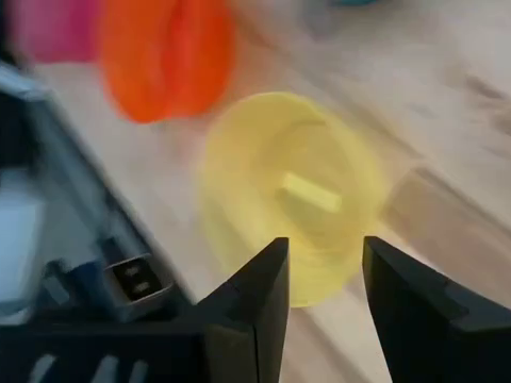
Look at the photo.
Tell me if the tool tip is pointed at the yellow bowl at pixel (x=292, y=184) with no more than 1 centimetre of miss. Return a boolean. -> False
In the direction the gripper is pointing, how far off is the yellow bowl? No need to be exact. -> 13 centimetres.
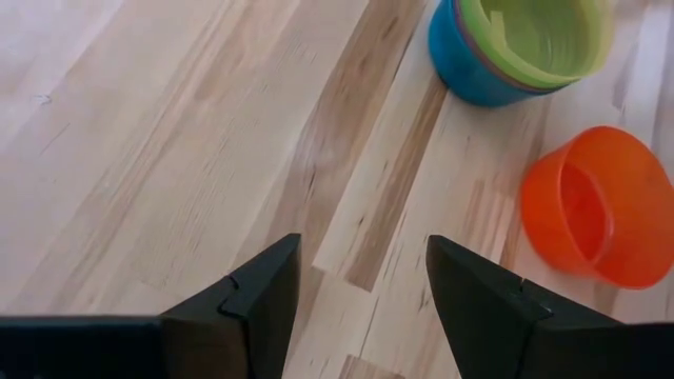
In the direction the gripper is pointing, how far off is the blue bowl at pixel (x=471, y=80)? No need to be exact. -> 16 centimetres.
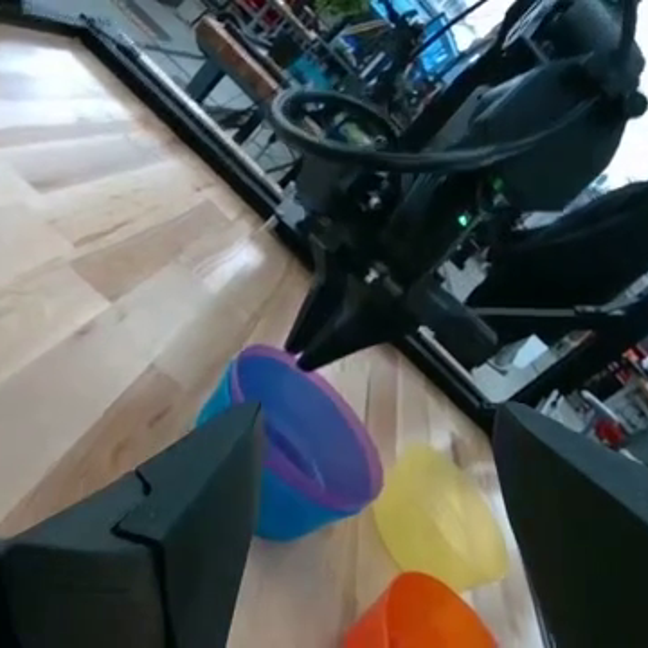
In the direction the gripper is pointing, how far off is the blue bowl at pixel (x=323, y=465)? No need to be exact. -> 25 centimetres.
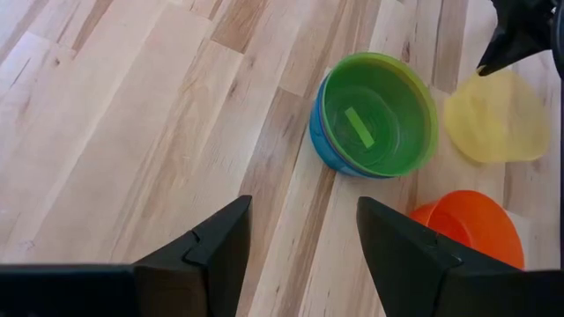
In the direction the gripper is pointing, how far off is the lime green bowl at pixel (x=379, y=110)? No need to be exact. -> 21 centimetres.
